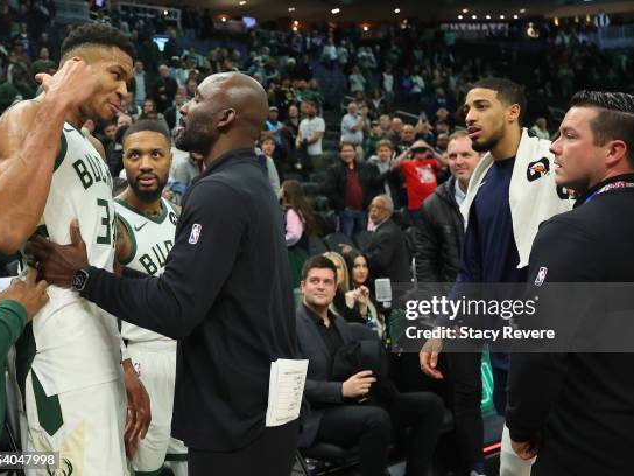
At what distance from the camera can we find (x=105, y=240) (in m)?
3.01

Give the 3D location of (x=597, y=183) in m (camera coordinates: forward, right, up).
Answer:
(2.88, 0.92, 0.18)

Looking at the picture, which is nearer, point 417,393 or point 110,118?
point 110,118

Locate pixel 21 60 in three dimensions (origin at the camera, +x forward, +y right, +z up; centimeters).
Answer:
(1217, -408, 245)

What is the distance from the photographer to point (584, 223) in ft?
8.79

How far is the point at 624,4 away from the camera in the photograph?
34.3 m

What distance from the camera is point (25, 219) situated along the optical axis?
2.62m

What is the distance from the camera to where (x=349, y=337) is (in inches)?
216

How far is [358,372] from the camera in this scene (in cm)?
526

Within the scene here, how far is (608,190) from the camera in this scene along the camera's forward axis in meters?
2.80

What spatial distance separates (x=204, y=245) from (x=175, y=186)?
6236 millimetres

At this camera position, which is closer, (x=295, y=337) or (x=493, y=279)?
(x=295, y=337)

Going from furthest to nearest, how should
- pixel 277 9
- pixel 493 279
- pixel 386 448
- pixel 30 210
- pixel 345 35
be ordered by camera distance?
pixel 277 9
pixel 345 35
pixel 386 448
pixel 493 279
pixel 30 210

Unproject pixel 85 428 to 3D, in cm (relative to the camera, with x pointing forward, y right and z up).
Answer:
(280, -73, -61)

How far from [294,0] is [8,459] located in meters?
32.3

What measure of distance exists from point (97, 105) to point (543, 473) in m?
1.93

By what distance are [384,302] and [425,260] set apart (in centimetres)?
122

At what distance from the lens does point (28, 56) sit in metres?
13.6

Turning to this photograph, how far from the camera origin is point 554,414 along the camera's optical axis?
110 inches

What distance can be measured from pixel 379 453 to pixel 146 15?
18.3 m

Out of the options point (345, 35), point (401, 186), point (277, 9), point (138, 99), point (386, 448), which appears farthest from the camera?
point (277, 9)

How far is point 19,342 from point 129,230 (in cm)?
134

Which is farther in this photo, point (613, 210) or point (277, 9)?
point (277, 9)
